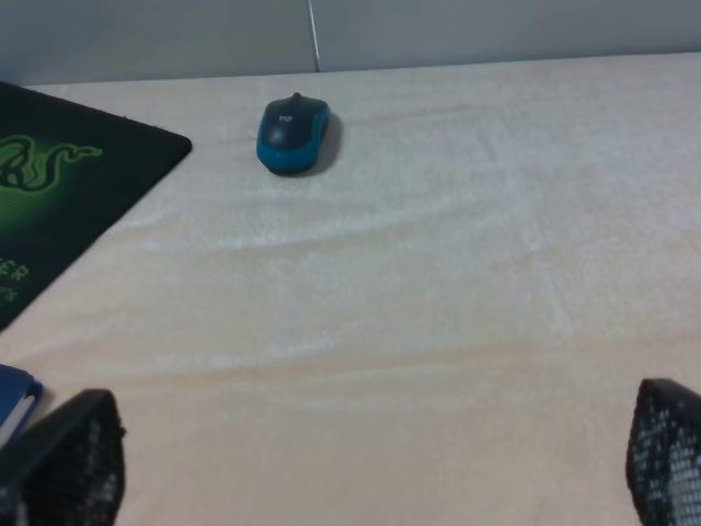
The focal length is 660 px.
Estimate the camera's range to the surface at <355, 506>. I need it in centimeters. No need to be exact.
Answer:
37 centimeters from the camera.
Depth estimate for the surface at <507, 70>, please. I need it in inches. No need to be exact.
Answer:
About 25 inches.
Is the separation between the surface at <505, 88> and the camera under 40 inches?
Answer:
Yes
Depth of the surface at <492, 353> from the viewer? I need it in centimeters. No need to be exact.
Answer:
43 centimeters from the camera.
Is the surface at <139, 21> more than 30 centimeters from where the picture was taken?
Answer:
Yes
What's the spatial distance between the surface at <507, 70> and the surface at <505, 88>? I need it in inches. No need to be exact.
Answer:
The distance is about 1 inch.
